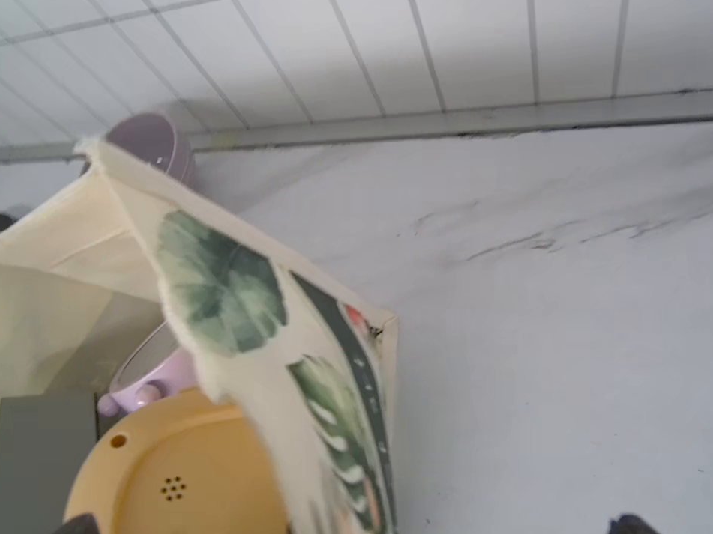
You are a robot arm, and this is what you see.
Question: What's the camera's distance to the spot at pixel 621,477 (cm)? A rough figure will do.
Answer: Maybe 29 centimetres.

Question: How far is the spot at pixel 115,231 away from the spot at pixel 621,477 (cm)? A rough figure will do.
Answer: Roughly 29 centimetres in a straight line.

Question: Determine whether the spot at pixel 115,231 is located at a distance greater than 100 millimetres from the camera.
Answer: Yep.

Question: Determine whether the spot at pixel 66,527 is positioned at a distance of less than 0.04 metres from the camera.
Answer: Nope.

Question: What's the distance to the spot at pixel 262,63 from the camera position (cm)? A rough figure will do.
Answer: Roughly 44 centimetres from the viewpoint.

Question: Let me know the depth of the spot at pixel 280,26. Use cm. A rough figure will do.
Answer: Roughly 40 centimetres.

